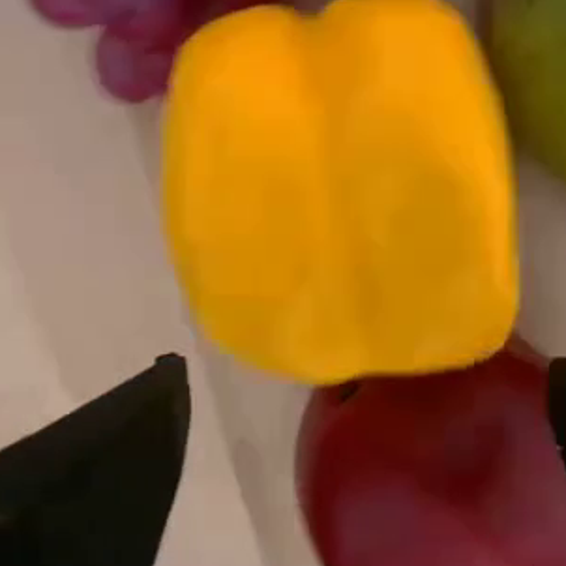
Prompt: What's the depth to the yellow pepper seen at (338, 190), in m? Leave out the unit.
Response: 0.081

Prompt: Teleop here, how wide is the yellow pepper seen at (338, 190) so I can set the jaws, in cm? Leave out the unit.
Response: 4.8

